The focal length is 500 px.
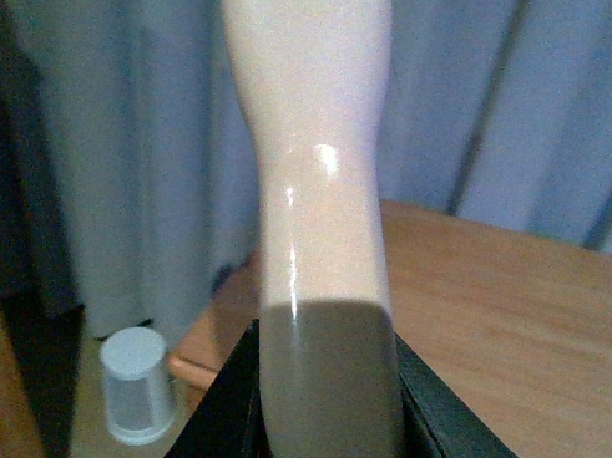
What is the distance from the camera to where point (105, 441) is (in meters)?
0.704

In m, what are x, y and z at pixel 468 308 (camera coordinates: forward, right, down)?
(0.529, 0.169, 0.083)

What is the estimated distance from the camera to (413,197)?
74.9cm

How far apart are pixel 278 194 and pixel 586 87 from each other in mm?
569

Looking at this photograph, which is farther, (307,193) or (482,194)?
(482,194)

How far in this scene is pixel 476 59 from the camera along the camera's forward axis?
612 millimetres

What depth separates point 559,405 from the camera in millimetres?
431

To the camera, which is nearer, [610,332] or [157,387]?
[610,332]

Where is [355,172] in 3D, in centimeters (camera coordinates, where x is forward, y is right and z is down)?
(9.4, 0.9, -1.1)

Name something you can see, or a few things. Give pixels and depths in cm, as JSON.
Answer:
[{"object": "smooth beige handle", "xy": [307, 111], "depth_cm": 9.5}]

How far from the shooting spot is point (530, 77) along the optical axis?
57.7cm

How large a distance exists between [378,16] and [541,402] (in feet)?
1.377

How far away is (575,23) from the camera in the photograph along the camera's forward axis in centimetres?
53.1

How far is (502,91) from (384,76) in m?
0.557

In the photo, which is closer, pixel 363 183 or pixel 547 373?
pixel 363 183

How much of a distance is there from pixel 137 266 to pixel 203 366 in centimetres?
34.3

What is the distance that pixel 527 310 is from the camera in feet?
1.766

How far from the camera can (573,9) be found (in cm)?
52.7
